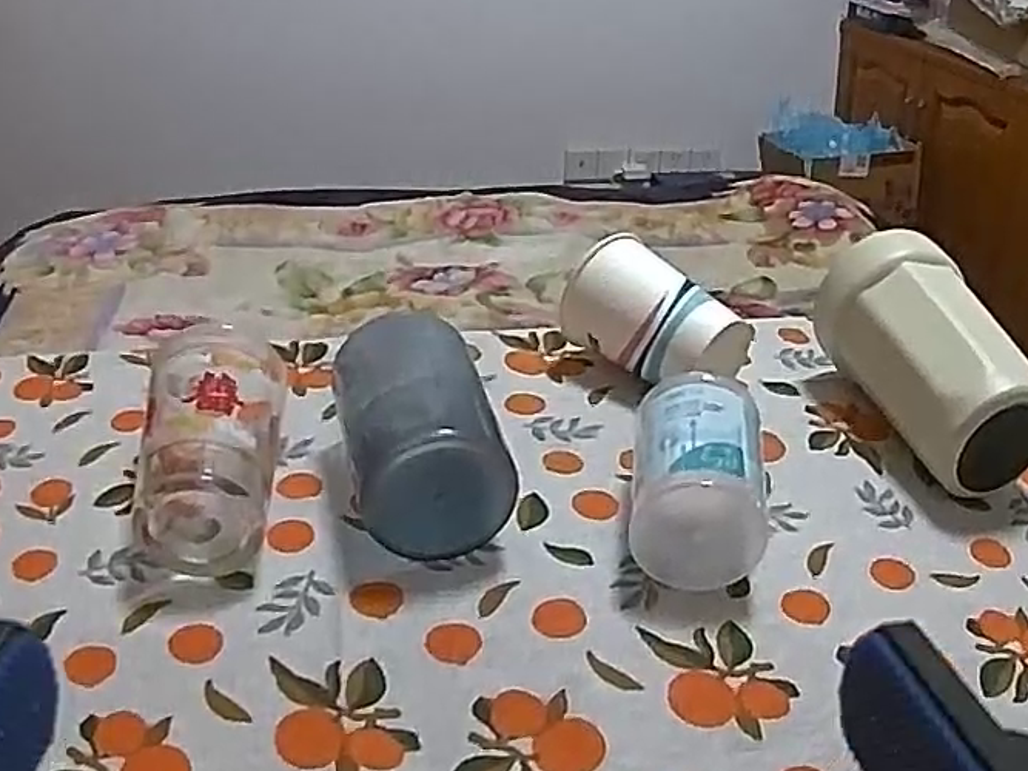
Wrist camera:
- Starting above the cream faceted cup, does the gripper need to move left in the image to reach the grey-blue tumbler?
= yes
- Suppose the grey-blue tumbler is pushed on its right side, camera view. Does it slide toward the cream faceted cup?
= no
